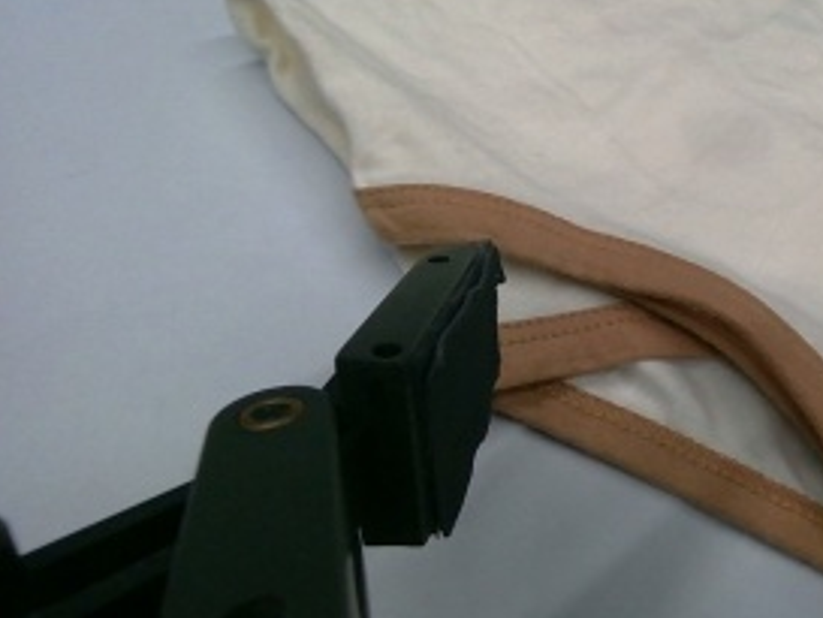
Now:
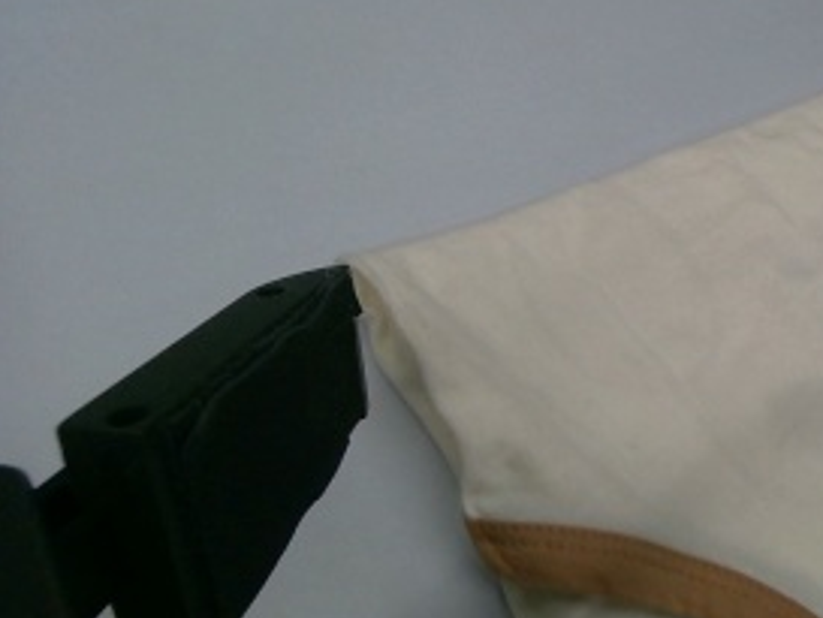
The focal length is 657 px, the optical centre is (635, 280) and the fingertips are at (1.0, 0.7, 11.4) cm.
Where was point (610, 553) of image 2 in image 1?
[502, 213]
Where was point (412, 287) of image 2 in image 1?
[305, 5]
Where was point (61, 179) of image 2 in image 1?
out of view
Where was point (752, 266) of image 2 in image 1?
[670, 26]
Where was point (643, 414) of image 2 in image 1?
[551, 132]
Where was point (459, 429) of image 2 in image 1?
[344, 107]
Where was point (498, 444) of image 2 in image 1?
[387, 121]
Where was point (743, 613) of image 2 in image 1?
[646, 273]
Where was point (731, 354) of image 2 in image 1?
[645, 89]
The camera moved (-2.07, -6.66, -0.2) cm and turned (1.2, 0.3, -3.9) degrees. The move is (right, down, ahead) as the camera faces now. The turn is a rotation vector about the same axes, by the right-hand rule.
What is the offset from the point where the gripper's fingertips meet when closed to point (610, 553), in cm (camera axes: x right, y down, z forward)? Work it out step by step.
Match in image 1: (502, 213)
Lens distortion: small
Corrected for the turn = (502, 213) rotated by (-1.2, -0.3, 3.9) degrees = (503, 218)
Parallax in y = 218 − 553 = -335 px
Pixels from centre = 218 − 280 = -62 px
Depth = (focal length × move down − pixels from centre × move ahead) / parallax = (657 × (-6.66) − (-62) × (-0.2)) / (-335) = (-4375.62 − 12.4) / (-335) = -4388.02 / (-335) = 13.1 cm
Right of the camera = (x − centre x) × depth / focal length = (610 − 635) × 13.1 / 657 = -0.5 cm
Down from the camera = (y − centre y) × depth / focal length = (553 − 280) × 13.1 / 657 = 5.4 cm
From the fingertips = (right, down, depth) − fingertips = (-0.5, 5.4, 13.1) − (1.0, 0.7, 11.4) = (-1.5, 4.7, 1.7) cm
Between the fingers? no
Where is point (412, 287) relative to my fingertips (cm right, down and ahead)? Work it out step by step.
Match in image 1: (305, 5)
Lens distortion: small
Corrected for the turn = (305, 5) rotated by (-1.2, -0.3, 3.9) degrees = (323, -1)
Parallax in y = -1 − 287 = -288 px
Pixels from centre = -1 − 280 = -281 px
Depth = (focal length × move down − pixels from centre × move ahead) / parallax = (657 × (-6.66) − (-281) × (-0.2)) / (-288) = (-4375.62 − 56.2) / (-288) = -4431.82 / (-288) = 15.4 cm
Right of the camera = (x − centre x) × depth / focal length = (412 − 635) × 15.4 / 657 = -5.2 cm
Down from the camera = (y − centre y) × depth / focal length = (287 − 280) × 15.4 / 657 = 0.2 cm
From the fingertips = (right, down, depth) − fingertips = (-5.2, 0.2, 15.4) − (1.0, 0.7, 11.4) = (-6.2, -0.5, 4.0) cm
Between the fingers? no
